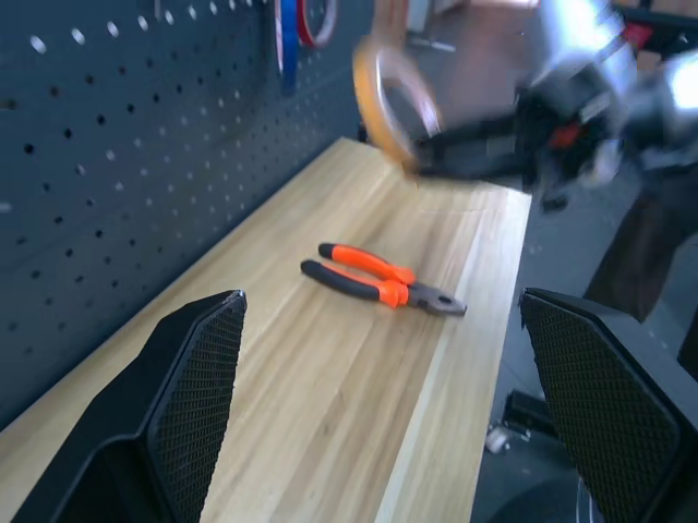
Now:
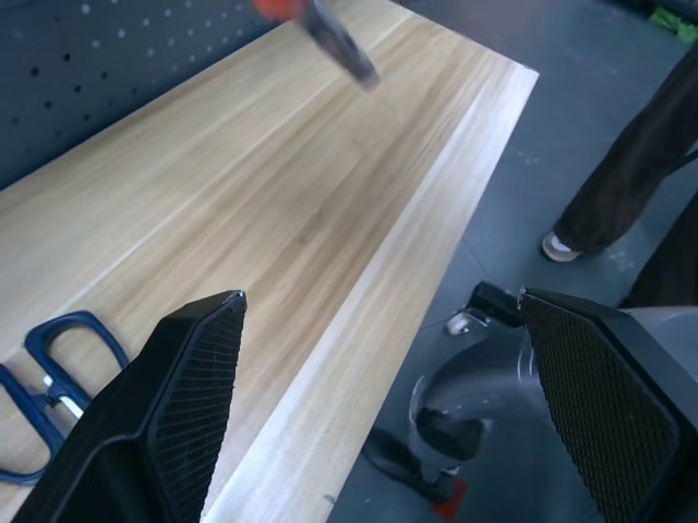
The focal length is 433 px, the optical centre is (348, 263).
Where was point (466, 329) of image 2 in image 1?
[507, 445]
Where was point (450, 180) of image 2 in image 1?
[470, 326]
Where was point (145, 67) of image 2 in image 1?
[154, 261]
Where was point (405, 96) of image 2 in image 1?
[408, 241]
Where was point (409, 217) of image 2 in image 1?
[435, 378]
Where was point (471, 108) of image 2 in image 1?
[475, 242]
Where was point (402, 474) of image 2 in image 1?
out of view
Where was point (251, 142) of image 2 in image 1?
[262, 318]
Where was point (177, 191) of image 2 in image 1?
hidden
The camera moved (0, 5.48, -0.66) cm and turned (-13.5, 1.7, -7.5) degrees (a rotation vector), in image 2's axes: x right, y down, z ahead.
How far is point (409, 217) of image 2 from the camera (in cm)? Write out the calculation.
In image 1: (435, 378)
Lens distortion: small
With the camera's turn undone = (435, 378) rotated by (13.5, -1.7, 7.5) degrees = (410, 282)
Shift in y = 282 − 217 = 65 px
Pixels from centre = 282 − 263 = 19 px
Depth = (focal length × move down − pixels from centre × move ahead) ÷ shift = (433 × 5.48 − 19 × (-0.66)) ÷ 65 = (2372.84 − (-12.54)) ÷ 65 = 2385.38 ÷ 65 = 36.7 cm
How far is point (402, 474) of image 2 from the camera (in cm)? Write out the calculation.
In image 1: out of view, so can't triangulate
Estimated depth ≈ 80.2 cm
